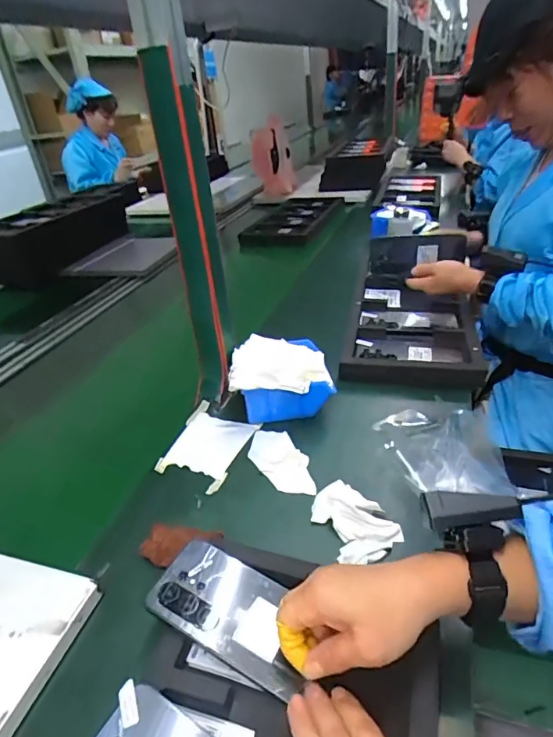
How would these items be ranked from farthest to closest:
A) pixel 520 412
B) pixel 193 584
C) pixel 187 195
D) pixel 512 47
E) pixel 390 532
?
pixel 520 412, pixel 512 47, pixel 187 195, pixel 390 532, pixel 193 584

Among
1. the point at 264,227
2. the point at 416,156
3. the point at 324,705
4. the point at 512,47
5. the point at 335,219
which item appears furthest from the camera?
the point at 416,156

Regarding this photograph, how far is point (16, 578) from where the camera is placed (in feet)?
1.503

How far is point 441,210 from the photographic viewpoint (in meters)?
1.831

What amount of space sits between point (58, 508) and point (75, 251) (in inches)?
30.65

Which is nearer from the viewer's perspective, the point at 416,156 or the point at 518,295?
the point at 518,295

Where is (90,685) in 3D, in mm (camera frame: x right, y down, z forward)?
(-155, 264, 385)

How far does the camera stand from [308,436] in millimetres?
630

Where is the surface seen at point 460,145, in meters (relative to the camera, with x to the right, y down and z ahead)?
(0.684, -0.830, 1.723)

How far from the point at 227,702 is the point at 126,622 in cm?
12.9

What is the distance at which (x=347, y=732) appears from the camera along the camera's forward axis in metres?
0.308

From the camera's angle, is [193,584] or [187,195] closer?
[193,584]

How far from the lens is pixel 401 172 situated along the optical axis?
7.047 ft

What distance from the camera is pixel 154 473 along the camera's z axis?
594 mm

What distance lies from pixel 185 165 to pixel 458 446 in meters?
0.487

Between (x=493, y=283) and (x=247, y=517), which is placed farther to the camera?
(x=493, y=283)

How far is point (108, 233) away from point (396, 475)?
1.274 meters

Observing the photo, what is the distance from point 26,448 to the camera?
1.304 metres

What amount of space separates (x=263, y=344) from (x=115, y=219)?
1077mm

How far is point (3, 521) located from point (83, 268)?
0.751 m

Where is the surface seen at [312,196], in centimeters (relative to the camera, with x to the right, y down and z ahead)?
(13.7, -66.2, 177.9)

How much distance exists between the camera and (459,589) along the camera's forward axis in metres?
0.335

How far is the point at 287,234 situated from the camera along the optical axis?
4.684ft
